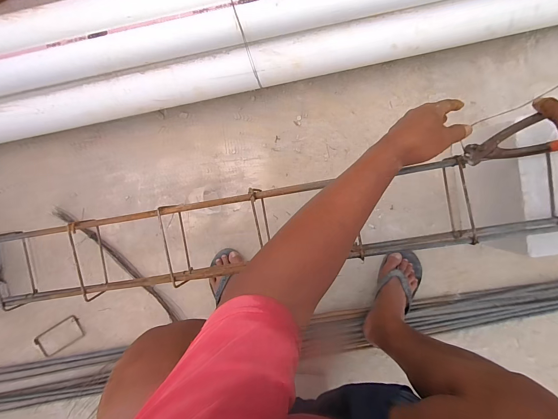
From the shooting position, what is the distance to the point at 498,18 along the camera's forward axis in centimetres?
56.5

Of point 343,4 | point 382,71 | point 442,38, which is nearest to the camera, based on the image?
point 343,4

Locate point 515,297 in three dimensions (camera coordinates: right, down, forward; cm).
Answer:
(61.8, 23.1, 71.4)

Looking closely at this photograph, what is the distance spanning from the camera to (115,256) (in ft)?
2.560

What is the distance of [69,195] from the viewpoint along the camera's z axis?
76.2cm

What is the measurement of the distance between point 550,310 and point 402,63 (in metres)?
0.741

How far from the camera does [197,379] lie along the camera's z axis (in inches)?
6.89

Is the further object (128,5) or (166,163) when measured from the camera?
(166,163)

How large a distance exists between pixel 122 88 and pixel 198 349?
62.5cm

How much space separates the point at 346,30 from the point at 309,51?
0.084 m

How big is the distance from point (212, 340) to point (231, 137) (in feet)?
1.961

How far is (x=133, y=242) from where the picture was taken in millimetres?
750

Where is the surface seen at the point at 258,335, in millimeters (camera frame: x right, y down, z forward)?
(-15, 92, 200)

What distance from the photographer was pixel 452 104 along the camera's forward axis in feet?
1.196

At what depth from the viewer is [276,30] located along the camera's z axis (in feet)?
1.774

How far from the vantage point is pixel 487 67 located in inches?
26.60

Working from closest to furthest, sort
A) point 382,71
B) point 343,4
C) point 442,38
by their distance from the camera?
1. point 343,4
2. point 442,38
3. point 382,71

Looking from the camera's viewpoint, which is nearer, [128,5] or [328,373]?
[128,5]

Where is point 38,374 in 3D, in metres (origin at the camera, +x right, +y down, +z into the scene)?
(-0.754, 0.517, 0.858)

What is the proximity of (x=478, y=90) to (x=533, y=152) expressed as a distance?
44.5 centimetres

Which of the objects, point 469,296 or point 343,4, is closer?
point 343,4

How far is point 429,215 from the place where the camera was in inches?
27.38

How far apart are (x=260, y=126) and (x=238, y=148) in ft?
0.264
